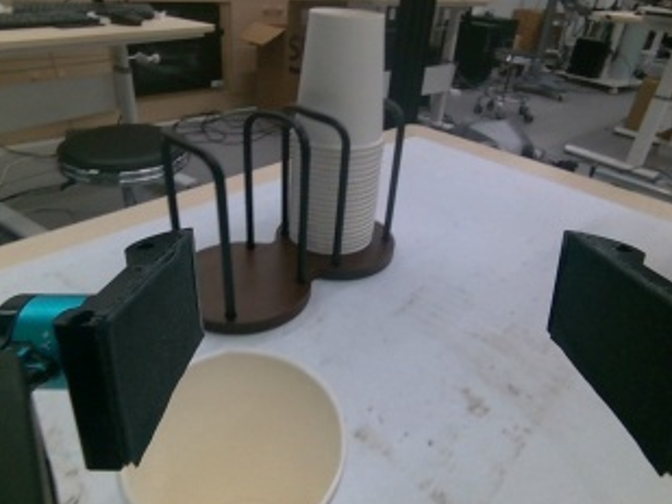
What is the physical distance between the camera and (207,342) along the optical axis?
318mm

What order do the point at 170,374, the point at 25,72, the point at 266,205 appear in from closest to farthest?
1. the point at 170,374
2. the point at 266,205
3. the point at 25,72

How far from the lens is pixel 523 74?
13.959 feet

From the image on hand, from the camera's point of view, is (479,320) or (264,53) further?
(264,53)

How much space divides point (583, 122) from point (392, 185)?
349.6 cm

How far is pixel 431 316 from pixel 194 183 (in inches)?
62.42

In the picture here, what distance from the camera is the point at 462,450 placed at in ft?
0.857

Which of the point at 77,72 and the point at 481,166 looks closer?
the point at 481,166

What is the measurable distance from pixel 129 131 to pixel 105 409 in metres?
1.348

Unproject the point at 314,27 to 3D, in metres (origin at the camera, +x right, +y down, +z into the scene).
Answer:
(-0.015, -0.158, 0.329)

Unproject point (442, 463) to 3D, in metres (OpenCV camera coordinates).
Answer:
(0.057, 0.114, 0.254)

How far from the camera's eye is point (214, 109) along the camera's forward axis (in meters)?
2.813

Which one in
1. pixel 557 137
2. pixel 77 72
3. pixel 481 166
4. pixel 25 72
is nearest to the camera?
pixel 481 166

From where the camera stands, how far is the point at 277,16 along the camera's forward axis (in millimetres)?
2797

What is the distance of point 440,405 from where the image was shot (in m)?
0.287

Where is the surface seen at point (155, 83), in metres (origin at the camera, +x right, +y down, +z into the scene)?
(-0.975, -0.911, 2.534)

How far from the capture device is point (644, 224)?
1.742 feet

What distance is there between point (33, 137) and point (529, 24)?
450.0 cm

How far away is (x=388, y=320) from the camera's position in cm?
35.2

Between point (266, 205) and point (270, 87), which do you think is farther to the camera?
point (270, 87)

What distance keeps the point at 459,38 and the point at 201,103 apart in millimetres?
2345

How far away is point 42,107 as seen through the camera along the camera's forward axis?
5.395ft

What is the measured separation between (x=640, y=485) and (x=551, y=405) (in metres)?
0.059
